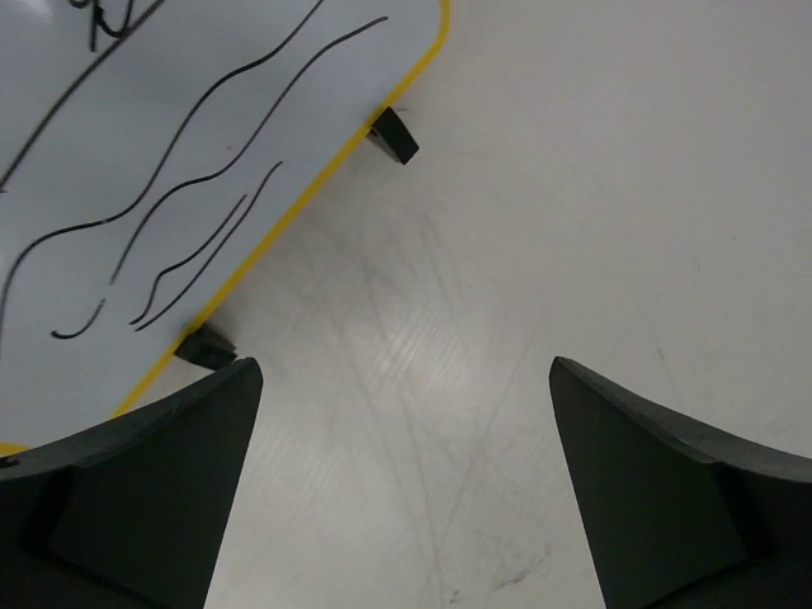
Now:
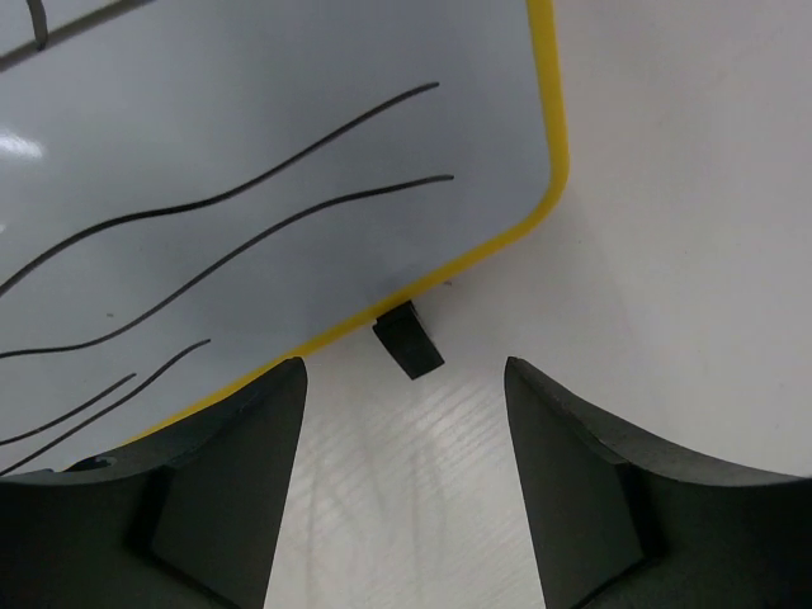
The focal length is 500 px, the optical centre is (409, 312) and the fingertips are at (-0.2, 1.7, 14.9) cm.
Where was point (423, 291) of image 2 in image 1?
[395, 99]
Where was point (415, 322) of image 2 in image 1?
[397, 119]
